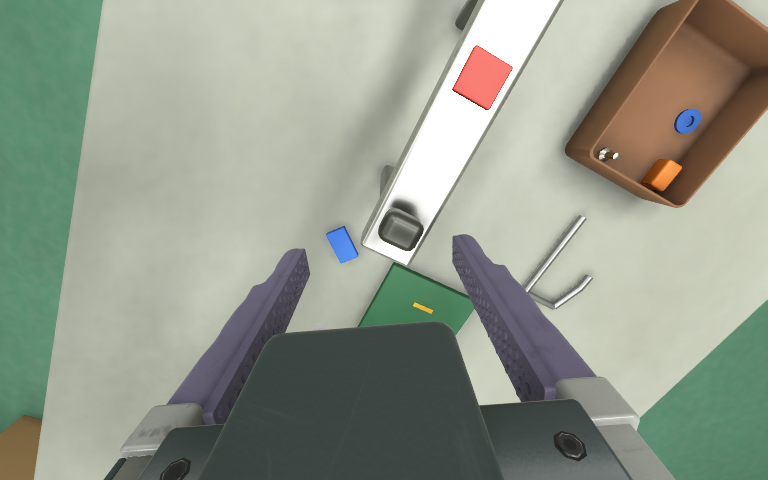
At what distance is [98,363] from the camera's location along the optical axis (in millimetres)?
456

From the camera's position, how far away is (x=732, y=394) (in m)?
1.541

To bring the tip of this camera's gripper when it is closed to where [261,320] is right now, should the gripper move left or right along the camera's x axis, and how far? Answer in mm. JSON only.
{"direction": "left", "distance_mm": 42}

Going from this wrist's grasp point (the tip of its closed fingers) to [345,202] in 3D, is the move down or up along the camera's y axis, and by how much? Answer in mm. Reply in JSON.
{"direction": "up", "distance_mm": 55}

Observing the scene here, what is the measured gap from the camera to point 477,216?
378mm

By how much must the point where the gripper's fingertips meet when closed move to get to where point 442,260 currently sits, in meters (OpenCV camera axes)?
(0.080, 0.019, 0.230)

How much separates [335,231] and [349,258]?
0.040 metres

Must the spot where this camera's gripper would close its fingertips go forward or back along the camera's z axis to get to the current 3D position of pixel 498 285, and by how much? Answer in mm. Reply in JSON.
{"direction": "back", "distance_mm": 55}

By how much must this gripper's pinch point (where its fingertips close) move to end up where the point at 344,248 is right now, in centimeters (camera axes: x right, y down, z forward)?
(-4.8, 0.2, 21.5)

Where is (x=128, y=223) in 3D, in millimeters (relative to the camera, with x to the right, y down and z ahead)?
(-323, -21, 379)

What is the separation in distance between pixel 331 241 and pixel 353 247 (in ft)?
0.094

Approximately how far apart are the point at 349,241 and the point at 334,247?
0.021 meters

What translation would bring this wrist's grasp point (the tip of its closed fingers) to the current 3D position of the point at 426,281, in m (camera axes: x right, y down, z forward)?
(0.059, 0.046, 0.227)

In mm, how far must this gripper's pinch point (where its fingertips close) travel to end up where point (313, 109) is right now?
239

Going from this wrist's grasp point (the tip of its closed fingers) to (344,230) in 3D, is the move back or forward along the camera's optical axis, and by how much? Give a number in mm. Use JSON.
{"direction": "forward", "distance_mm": 207}

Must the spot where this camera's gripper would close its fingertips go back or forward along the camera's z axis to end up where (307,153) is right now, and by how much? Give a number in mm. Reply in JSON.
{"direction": "forward", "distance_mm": 182}

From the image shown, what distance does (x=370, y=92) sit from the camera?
1.078 ft

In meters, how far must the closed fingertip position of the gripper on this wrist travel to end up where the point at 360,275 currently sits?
0.242

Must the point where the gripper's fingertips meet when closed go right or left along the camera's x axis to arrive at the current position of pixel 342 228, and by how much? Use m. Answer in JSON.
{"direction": "left", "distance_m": 0.049}

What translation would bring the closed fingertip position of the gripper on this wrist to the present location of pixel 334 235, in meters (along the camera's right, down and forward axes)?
(-0.060, -0.014, 0.209)
